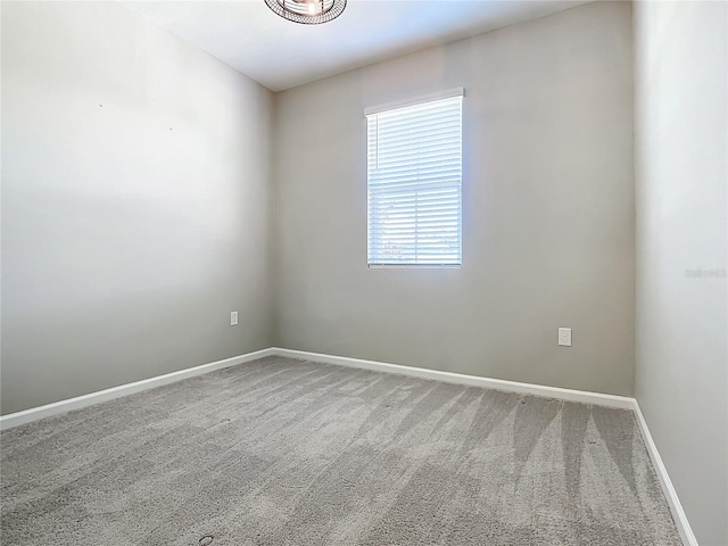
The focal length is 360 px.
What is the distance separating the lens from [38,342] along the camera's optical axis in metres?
2.07

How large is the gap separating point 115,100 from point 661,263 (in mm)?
3222

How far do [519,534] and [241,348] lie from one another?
8.93ft

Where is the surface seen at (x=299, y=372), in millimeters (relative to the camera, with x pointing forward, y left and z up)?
(3021, 535, -829)

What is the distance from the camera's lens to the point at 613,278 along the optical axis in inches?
88.8

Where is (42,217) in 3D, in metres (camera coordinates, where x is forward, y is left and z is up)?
(2.07, 1.83, 0.31)

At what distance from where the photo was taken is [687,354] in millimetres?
1150

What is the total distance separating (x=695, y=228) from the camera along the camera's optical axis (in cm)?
110

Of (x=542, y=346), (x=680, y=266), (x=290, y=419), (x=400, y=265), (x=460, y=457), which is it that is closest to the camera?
(x=680, y=266)

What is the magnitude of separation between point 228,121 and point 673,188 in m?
3.14

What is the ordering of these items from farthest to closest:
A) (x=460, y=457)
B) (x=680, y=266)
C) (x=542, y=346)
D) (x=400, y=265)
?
1. (x=400, y=265)
2. (x=542, y=346)
3. (x=460, y=457)
4. (x=680, y=266)

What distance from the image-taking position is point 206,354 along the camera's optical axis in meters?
3.02

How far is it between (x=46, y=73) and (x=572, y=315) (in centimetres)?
351

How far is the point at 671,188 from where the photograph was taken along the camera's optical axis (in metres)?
1.39

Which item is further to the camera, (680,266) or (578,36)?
(578,36)

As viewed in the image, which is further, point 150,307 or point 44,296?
point 150,307

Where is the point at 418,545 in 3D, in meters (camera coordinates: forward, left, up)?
(1.12, -0.17, -0.84)

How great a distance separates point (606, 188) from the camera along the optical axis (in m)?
2.26

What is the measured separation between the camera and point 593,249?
2305mm

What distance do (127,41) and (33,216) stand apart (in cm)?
134

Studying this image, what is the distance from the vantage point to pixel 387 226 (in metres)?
3.07

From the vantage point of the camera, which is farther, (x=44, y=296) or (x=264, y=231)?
(x=264, y=231)

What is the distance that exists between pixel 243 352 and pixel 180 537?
228 centimetres
